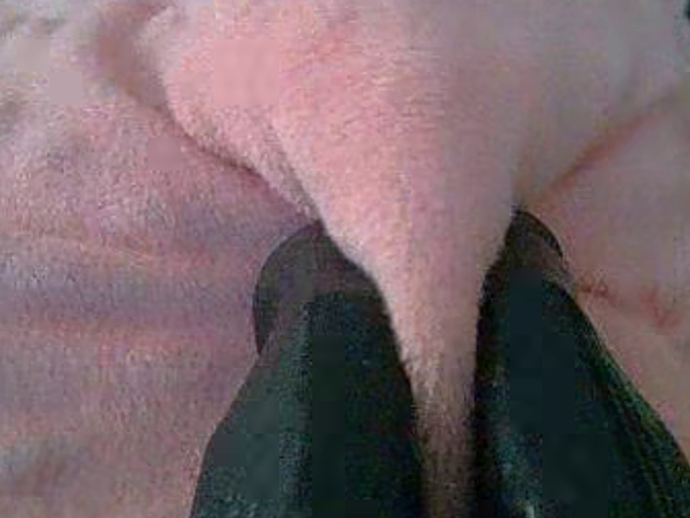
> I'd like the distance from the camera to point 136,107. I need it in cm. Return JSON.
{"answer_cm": 11.3}
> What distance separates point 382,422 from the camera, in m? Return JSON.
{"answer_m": 0.062}
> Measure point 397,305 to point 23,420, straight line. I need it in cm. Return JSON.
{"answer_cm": 4.8}
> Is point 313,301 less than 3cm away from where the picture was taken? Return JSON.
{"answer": false}
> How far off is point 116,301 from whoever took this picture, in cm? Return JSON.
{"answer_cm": 10.1}
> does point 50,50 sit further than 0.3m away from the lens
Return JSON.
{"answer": false}
